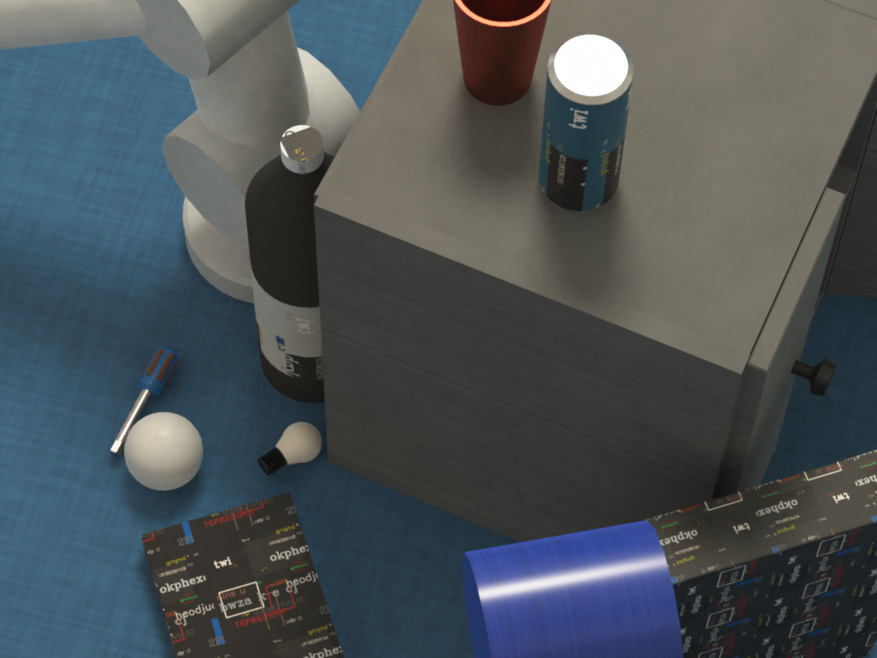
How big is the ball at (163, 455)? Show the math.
Real size ≈ 5.9 cm
Opposite edges: (163, 412), (163, 490)
Apparent size = 490 - 412 = 78 px
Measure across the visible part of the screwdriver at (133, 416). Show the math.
Real size ≈ 10.0 cm
Opposite edges: (112, 455), (171, 348)
Apparent size = √((171 - 112)² + (455 - 348)²) = 122 px
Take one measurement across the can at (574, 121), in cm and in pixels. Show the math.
Real size ≈ 5.2 cm
Opposite edges: (543, 119), (626, 126)
Apparent size = √((626 - 543)² + (126 - 119)²) = 83 px
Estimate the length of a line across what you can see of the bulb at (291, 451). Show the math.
Real size ≈ 5.2 cm
Opposite edges: (268, 475), (315, 428)
Apparent size = √((315 - 268)² + (475 - 428)²) = 66 px
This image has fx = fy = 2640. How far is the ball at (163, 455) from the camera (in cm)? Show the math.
Depth = focal length × real size / apparent size = 2640 × 5.9 / 78 = 199.7 cm
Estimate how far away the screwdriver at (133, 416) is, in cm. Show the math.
Depth = focal length × real size / apparent size = 2640 × 10.0 / 122 = 216.4 cm
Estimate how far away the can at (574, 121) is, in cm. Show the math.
Depth = focal length × real size / apparent size = 2640 × 5.2 / 83 = 165.4 cm
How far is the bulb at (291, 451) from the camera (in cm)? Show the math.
Depth = focal length × real size / apparent size = 2640 × 5.2 / 66 = 208.0 cm
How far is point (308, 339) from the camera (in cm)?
200.3
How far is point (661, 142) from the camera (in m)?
1.760
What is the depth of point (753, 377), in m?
1.692
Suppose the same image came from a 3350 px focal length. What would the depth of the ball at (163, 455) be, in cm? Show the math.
Depth = focal length × real size / apparent size = 3350 × 5.9 / 78 = 253.4 cm
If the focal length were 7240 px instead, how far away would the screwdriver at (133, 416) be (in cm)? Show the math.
Depth = focal length × real size / apparent size = 7240 × 10.0 / 122 = 593.4 cm
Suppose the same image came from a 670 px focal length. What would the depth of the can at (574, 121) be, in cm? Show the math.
Depth = focal length × real size / apparent size = 670 × 5.2 / 83 = 42.0 cm
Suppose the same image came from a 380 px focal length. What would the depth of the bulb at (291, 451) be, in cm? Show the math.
Depth = focal length × real size / apparent size = 380 × 5.2 / 66 = 29.9 cm
